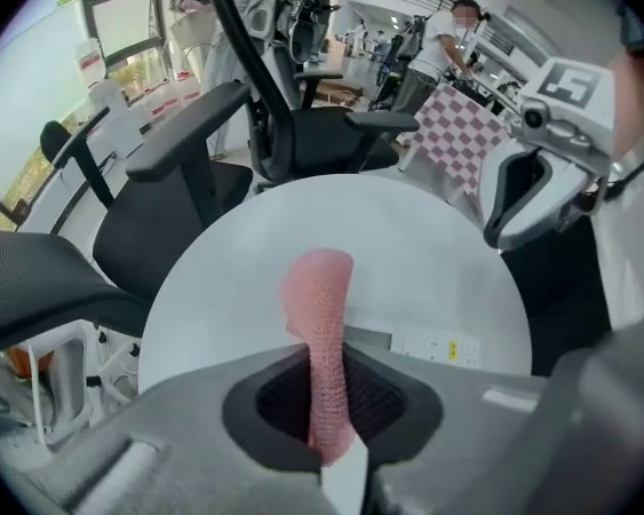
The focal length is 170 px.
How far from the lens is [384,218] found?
19.6 cm

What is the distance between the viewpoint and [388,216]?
0.648 ft

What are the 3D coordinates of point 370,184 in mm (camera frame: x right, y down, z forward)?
(63, -97, 215)

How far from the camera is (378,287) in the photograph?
0.160 meters

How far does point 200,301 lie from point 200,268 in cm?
3.1

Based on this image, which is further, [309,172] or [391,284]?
[309,172]

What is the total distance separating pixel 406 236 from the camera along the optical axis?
0.190m

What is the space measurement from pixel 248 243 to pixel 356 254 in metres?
0.106

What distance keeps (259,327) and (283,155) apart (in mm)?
510

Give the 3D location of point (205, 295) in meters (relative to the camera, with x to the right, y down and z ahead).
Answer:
(-0.102, 0.033, 0.134)

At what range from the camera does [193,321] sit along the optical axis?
124mm

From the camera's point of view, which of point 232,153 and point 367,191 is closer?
point 367,191

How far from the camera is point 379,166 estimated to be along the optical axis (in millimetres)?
639

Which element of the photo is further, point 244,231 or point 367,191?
point 367,191

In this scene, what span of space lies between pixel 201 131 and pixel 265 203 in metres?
0.141

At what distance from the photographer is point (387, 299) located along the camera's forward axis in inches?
6.14

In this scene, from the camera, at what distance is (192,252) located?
0.484 ft

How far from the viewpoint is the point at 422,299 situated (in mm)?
161

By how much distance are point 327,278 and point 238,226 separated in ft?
0.370

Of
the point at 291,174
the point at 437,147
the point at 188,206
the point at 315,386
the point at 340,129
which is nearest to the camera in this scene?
the point at 315,386

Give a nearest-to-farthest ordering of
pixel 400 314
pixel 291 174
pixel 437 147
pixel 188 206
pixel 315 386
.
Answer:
pixel 315 386, pixel 400 314, pixel 188 206, pixel 291 174, pixel 437 147

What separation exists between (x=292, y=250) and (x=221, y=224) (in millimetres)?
80

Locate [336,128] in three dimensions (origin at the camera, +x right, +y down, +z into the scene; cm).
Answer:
(6.0, -55.5, 64.3)
